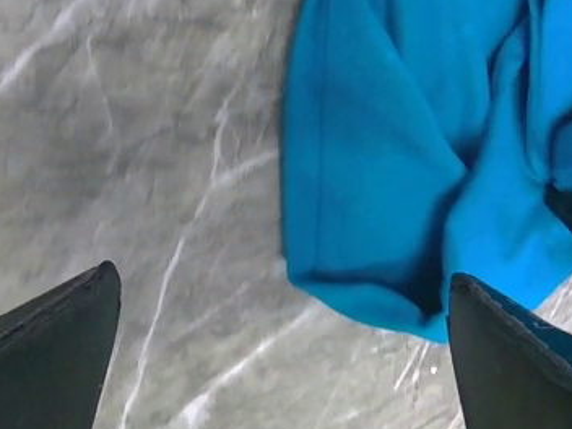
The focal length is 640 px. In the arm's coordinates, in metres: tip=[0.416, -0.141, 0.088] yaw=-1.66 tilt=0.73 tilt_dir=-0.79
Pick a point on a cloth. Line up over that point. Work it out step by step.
Cloth: at (563, 0)
Where the gripper would land: (177, 193)
Offset right in the picture ≈ 0.152 m
Offset up in the picture ≈ 0.061 m
Picture right, in the arm's axes = (cos(yaw), sin(yaw)) = (cos(-1.66), sin(-1.66)) = (-0.089, -0.996)
Picture up, in the arm's axes = (-sin(yaw), cos(yaw)) = (0.996, -0.089)
Move = offset right · picture right + offset up · picture up = 0.152 · (-0.089, -0.996) + 0.061 · (0.996, -0.089) = (0.047, -0.157) m
Target = tip + move = (0.416, -0.141) + (0.047, -0.157) = (0.463, -0.298) m
Length of the move = √(0.047² + (-0.157)²) = 0.164 m
Lined up before moving (within 0.02 m)? 0.164 ≥ 0.02, so no
